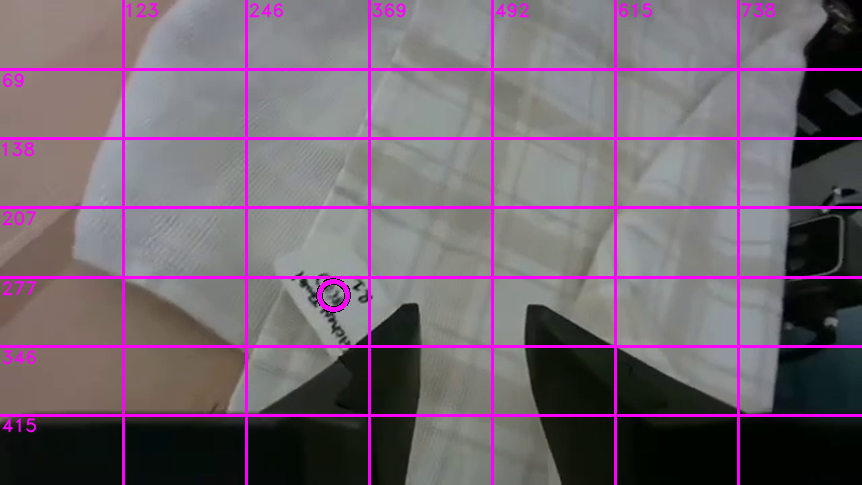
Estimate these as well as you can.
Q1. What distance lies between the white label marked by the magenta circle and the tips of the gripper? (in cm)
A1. 8.2 cm.

